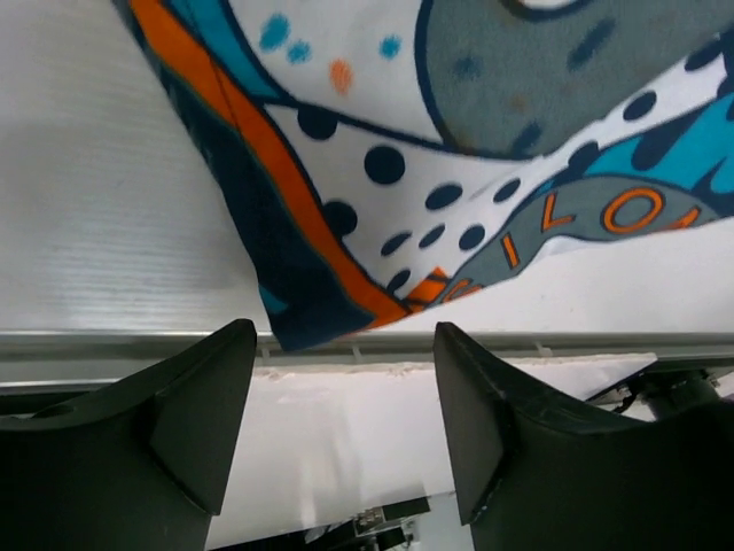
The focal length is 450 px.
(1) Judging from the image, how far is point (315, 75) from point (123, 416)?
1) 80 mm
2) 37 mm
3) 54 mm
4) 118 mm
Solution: 1
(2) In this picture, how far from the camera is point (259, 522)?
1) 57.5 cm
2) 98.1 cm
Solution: 1
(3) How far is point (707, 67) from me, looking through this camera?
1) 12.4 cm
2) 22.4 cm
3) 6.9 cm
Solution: 1
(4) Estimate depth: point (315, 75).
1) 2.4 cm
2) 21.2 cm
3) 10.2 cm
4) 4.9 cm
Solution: 3
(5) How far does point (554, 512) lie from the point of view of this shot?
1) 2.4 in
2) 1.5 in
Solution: 1
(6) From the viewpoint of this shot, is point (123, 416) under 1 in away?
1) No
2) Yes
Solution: 1
